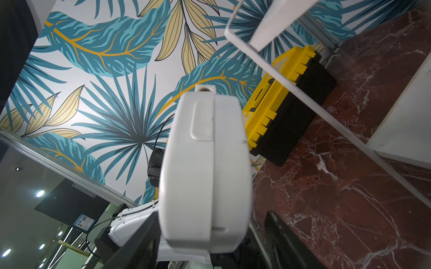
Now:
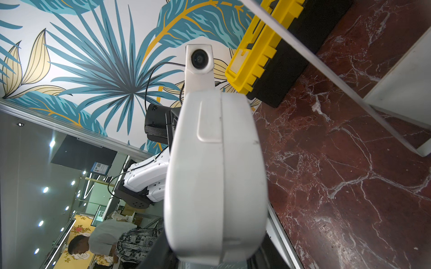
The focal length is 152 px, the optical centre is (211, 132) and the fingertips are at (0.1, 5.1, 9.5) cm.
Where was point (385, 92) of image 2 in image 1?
[384, 139]
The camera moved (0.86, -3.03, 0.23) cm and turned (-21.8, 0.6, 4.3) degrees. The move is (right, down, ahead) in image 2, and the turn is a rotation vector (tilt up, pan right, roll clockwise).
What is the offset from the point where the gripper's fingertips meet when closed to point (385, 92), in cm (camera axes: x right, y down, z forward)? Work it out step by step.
Same point in image 1: (384, 139)
Lens distortion: small, but non-square pixels can throw off triangulation
Depth ≈ 14.8 cm
Right of the camera ≈ 17.0 cm
Down from the camera ≈ -3.7 cm
Offset = (right, down, depth) - fingertips = (17.0, -3.7, 14.8) - (0.1, 5.1, 9.5) = (16.9, -8.8, 5.3) cm
Between the fingers? no
